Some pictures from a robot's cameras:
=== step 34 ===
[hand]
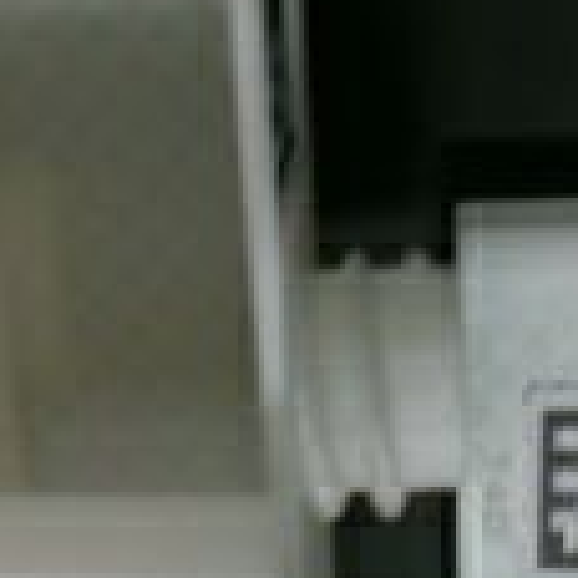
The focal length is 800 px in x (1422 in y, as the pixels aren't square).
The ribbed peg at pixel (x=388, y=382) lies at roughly 12 centimetres from the camera.
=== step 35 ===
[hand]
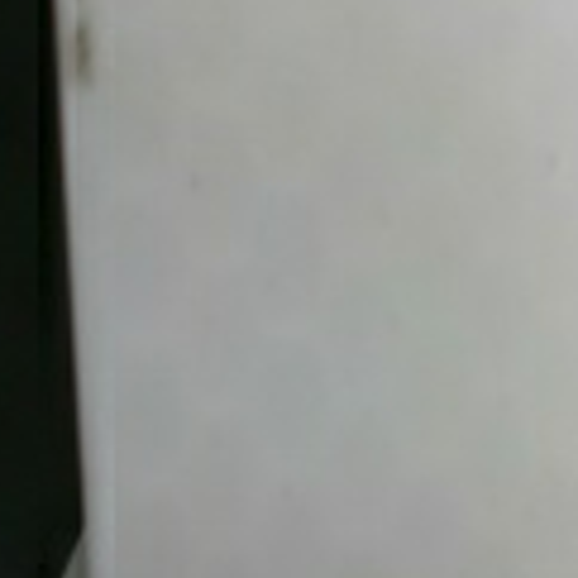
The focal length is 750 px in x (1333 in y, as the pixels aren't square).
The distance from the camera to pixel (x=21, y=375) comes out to 24 centimetres.
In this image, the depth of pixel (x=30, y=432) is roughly 24 centimetres.
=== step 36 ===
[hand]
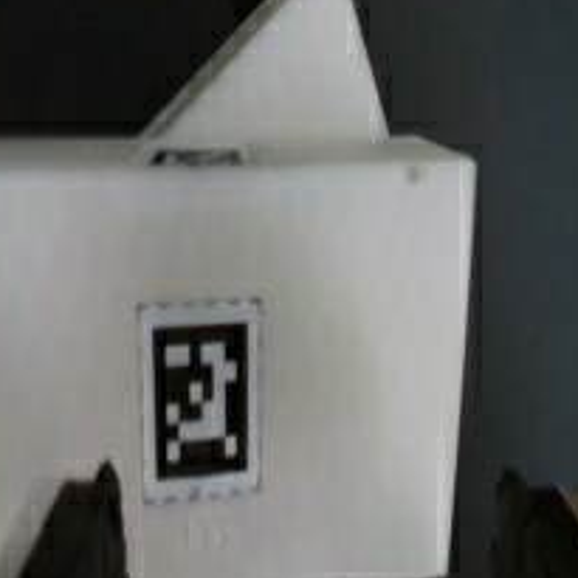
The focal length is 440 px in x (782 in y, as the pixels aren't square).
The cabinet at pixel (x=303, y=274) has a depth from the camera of 9 centimetres.
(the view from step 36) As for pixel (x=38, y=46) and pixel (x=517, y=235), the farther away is pixel (x=517, y=235).
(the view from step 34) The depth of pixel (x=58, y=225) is 16 centimetres.
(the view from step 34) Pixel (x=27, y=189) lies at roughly 16 centimetres from the camera.
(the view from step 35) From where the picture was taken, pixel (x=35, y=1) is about 23 centimetres away.
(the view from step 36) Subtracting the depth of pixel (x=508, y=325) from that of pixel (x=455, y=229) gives -19 centimetres.
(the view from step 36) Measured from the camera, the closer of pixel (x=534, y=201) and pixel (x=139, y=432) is pixel (x=139, y=432).
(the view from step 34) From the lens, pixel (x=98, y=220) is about 16 centimetres away.
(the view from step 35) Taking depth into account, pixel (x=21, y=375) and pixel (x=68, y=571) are 4 centimetres apart.
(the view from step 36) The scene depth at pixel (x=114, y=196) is 8 centimetres.
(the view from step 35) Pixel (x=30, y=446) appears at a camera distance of 24 centimetres.
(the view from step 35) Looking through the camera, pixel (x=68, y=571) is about 24 centimetres away.
